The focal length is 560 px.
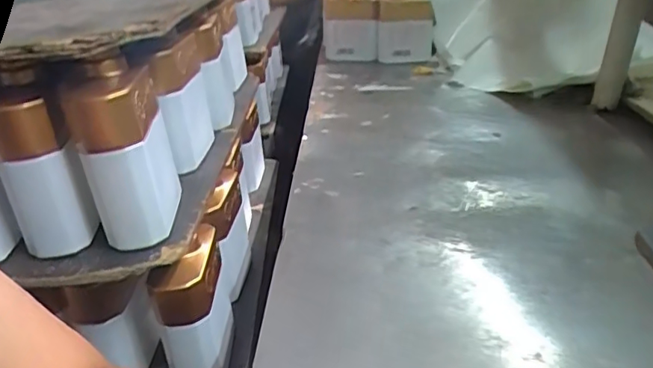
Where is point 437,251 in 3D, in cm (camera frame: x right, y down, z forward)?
(10.2, 6.2, 51.3)

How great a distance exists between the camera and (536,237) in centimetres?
52.2

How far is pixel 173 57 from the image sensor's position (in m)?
0.542

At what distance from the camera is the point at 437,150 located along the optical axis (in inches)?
26.59

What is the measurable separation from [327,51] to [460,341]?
2.355 feet

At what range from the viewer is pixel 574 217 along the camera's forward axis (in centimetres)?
55.3

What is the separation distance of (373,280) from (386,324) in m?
0.053

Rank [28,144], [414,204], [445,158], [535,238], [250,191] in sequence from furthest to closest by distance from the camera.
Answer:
[250,191]
[445,158]
[414,204]
[535,238]
[28,144]

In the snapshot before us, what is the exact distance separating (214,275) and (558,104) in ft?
1.494

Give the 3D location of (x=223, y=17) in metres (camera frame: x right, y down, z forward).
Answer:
(-0.136, -0.220, 0.735)

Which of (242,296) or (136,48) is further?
(242,296)

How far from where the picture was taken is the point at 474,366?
395 mm

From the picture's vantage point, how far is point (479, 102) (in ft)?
2.275

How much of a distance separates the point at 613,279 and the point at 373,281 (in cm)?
20.2

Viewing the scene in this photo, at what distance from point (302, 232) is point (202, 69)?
23.0 cm

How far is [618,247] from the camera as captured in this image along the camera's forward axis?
501 millimetres

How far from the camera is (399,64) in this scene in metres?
0.771

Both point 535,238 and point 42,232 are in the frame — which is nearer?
point 42,232

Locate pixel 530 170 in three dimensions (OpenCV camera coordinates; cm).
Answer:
(22.7, -1.5, 62.1)

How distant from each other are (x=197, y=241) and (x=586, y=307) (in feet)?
1.150

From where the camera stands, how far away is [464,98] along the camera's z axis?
70.2 centimetres

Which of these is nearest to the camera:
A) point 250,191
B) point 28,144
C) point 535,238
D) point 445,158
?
point 28,144
